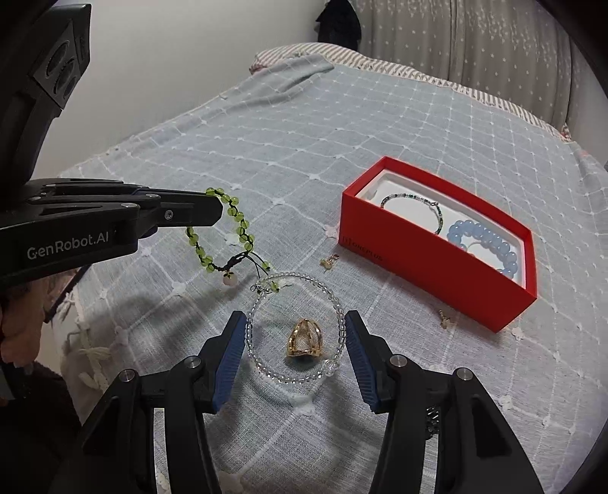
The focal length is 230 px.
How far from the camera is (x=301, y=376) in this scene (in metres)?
0.14

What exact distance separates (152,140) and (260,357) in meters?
0.63

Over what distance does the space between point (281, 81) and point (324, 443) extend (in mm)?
956

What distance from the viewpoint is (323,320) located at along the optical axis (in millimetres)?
166

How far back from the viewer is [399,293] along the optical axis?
18.0cm

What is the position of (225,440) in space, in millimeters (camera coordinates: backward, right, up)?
(-108, -45, -115)

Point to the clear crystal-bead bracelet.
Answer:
(296, 327)

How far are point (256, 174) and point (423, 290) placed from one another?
258 millimetres

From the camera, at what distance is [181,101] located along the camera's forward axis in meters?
0.76

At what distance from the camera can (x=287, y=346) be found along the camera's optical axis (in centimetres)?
14.5

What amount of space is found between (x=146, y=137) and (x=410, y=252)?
0.72m

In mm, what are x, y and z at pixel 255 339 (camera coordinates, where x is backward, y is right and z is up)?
(-158, -30, -59)

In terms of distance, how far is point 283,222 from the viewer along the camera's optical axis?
0.789 ft

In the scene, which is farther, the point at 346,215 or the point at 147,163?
the point at 147,163

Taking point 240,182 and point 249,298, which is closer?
point 249,298

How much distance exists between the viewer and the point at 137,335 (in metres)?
0.16

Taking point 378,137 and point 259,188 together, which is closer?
point 259,188

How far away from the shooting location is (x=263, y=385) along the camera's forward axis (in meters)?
0.14
